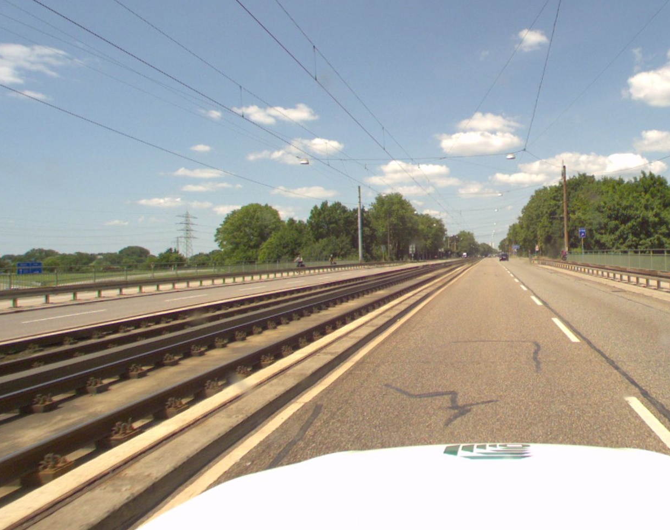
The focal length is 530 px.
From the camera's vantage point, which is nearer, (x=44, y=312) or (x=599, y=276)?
(x=44, y=312)

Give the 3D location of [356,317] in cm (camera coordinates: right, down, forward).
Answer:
(61, 117, 1240)

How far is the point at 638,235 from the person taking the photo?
147ft

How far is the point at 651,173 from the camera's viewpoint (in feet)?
164

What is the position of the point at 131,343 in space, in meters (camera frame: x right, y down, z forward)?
(-3.26, 1.30, 10.48)

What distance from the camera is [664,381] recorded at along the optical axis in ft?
17.3

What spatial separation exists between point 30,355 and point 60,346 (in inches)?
28.0

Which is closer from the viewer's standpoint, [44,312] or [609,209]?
[44,312]

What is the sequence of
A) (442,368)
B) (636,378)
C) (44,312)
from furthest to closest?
(44,312) > (442,368) > (636,378)

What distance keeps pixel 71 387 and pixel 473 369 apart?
4533 mm

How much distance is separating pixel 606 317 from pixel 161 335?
8864mm

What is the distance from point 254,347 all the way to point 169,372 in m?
1.77

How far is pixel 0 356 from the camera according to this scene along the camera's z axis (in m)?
9.93

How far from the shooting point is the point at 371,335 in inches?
369

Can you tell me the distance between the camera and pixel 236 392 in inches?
233

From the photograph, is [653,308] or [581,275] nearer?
[653,308]

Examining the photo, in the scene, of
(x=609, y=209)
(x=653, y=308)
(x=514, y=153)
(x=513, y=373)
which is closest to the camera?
(x=513, y=373)

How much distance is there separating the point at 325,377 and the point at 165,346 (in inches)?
155

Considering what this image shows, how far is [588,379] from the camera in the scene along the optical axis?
18.2 feet

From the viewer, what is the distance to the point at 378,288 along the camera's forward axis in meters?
21.7

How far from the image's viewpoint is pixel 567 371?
607cm

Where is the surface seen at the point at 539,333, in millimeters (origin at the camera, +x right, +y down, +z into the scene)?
(3565, 1209, 8757)

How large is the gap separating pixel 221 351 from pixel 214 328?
6.05 ft
